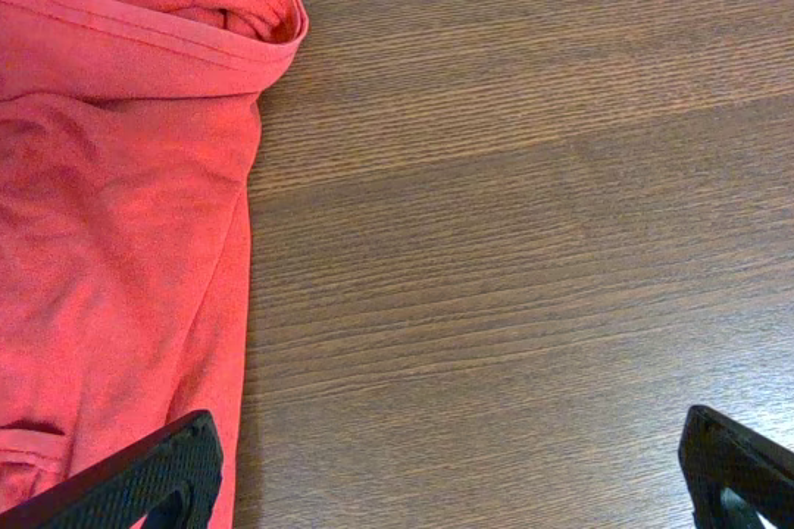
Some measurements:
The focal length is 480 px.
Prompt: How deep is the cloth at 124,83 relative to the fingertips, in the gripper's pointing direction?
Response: 0.154 meters

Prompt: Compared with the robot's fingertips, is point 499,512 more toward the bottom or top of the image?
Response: bottom

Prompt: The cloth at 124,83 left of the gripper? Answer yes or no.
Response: yes

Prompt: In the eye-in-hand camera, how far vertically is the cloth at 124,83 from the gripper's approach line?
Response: up: 0.053 meters

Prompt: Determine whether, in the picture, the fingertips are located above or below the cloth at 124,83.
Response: below

